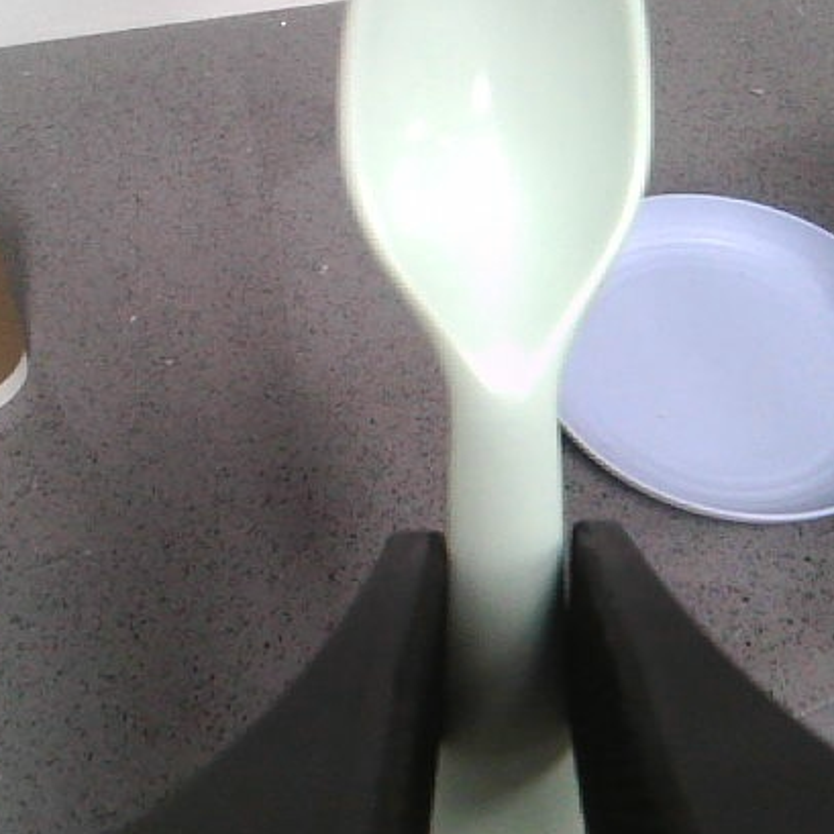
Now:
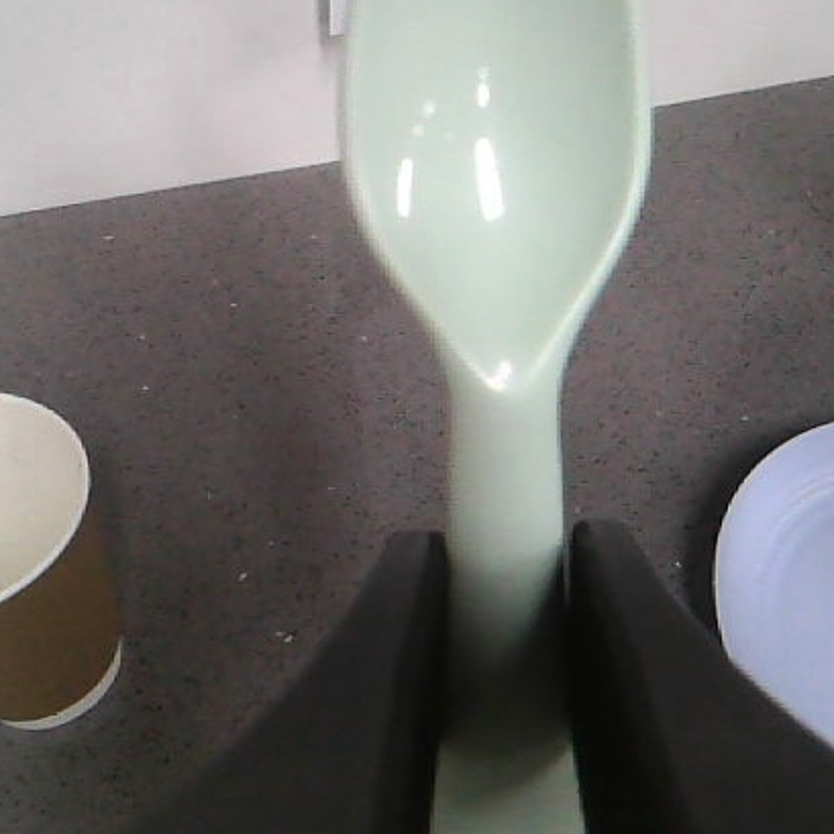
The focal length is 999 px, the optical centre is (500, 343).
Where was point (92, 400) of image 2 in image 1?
[8, 194]
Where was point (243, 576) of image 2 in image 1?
[134, 318]
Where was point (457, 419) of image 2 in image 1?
moved
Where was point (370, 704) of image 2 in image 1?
on the gripper
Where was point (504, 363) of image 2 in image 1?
moved
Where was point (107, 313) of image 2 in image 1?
[22, 130]
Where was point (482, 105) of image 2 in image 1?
moved
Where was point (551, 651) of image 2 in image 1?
on the gripper
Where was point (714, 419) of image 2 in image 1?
hidden
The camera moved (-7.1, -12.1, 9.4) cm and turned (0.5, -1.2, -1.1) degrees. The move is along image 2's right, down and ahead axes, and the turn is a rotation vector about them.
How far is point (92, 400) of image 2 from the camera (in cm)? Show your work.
Same point in image 1: (8, 194)
Lens distortion: small
With the camera's turn undone = (8, 194) rotated by (-0.5, 1.2, 1.1) degrees = (37, 195)
Parallax in y = 195 - 400 = -205 px
Pixels from centre = 195 - 343 = -148 px
Depth = (focal length * move down - pixels from centre * move ahead) / parallax = (999 * (-12.1) - (-148) * 9.4) / (-205) = (-12087.9 - (-1391.2)) / (-205) = -10696.7 / (-205) = 52.2 cm
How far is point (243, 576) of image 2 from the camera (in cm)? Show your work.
Same point in image 1: (134, 318)
Lens distortion: small
With the camera's turn undone = (134, 318) rotated by (-0.5, 1.2, 1.1) degrees = (158, 320)
Parallax in y = 320 - 576 = -256 px
Pixels from centre = 320 - 343 = -23 px
Depth = (focal length * move down - pixels from centre * move ahead) / parallax = (999 * (-12.1) - (-23) * 9.4) / (-256) = (-12087.9 - (-216.2)) / (-256) = -11871.7 / (-256) = 46.4 cm
